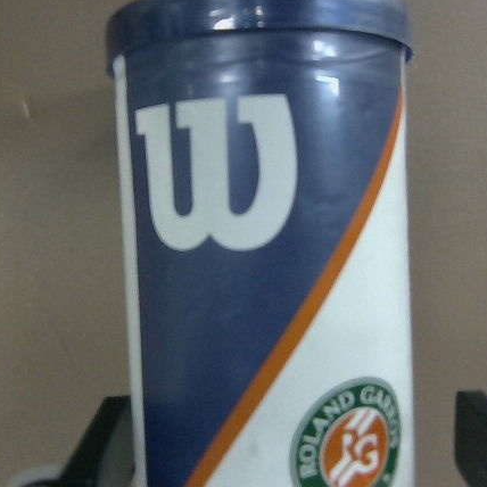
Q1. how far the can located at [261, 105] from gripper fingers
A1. 9.9 centimetres

